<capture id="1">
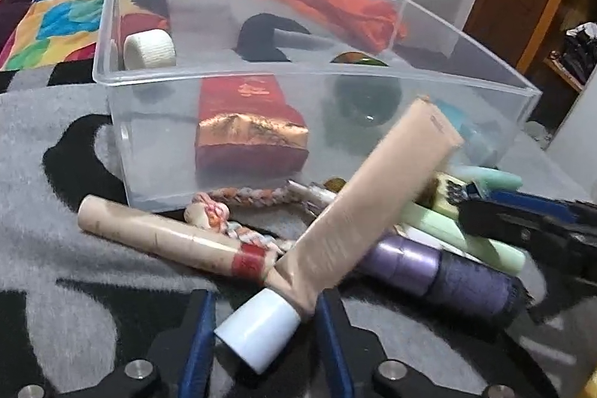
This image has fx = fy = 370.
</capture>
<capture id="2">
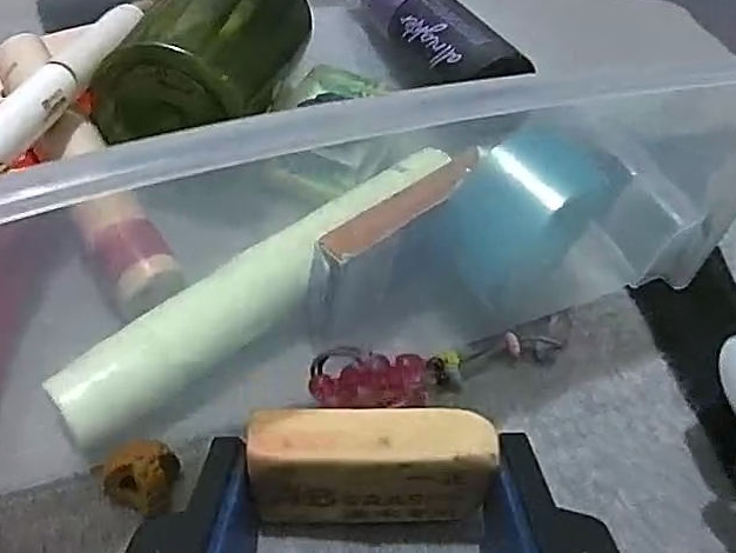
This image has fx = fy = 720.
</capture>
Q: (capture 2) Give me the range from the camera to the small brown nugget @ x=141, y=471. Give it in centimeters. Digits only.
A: 11.5
